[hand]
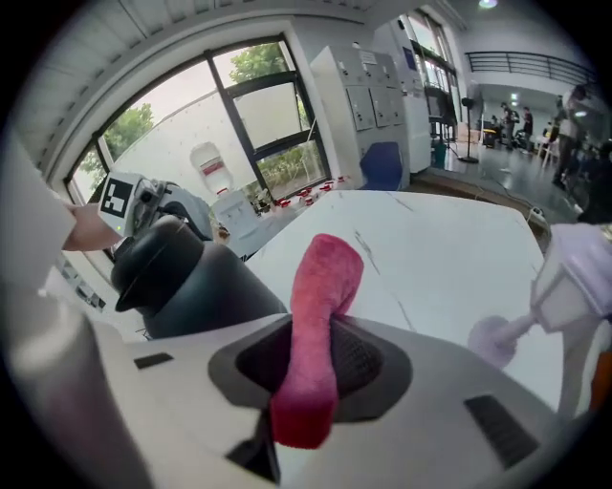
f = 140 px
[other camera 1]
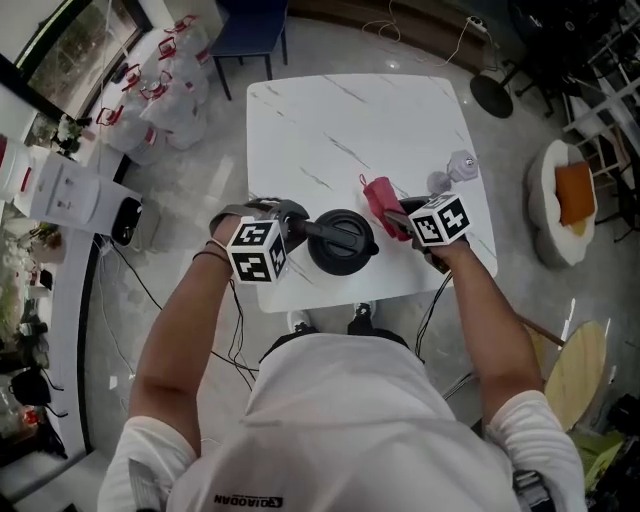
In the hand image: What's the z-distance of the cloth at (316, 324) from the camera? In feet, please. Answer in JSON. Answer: {"value_ft": 0.3}
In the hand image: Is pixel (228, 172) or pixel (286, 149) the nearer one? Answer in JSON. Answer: {"value": "pixel (228, 172)"}
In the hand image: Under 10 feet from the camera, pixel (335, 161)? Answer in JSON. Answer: {"value": true}
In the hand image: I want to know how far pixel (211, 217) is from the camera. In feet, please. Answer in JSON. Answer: {"value_ft": 5.3}
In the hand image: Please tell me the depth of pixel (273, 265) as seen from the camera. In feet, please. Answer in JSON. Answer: {"value_ft": 1.2}
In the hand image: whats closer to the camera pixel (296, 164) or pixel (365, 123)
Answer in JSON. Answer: {"value": "pixel (365, 123)"}
